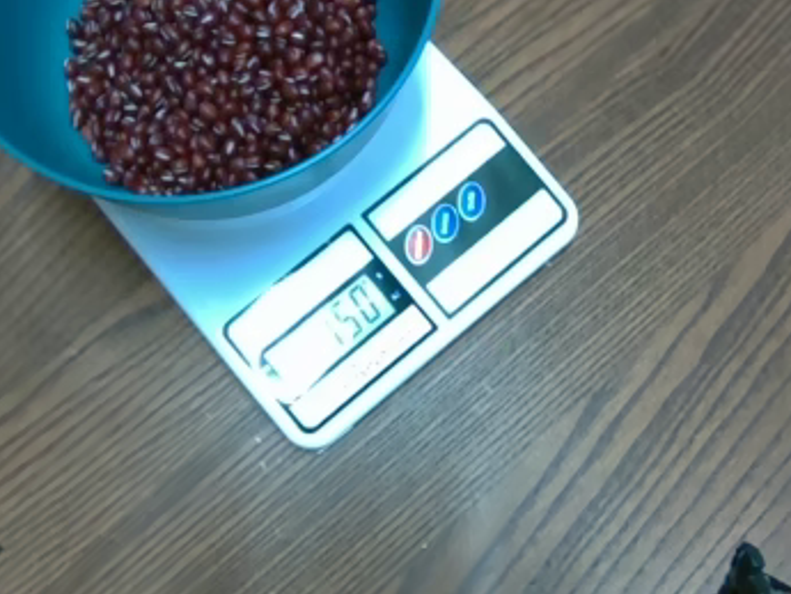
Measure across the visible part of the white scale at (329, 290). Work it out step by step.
True size ~ 15.2 cm
Edges: (202, 334), (486, 101)
Size in the image = sqrt((486 - 202)**2 + (334 - 101)**2) = 367 px
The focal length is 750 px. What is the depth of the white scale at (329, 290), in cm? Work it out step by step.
Depth = focal length * true size / size in the image = 750 * 15.2 / 367 = 31.1 cm
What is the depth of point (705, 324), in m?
0.31
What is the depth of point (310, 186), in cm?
26.2
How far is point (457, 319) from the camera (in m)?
0.30
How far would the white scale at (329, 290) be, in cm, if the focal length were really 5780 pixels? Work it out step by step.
Depth = focal length * true size / size in the image = 5780 * 15.2 / 367 = 239.4 cm
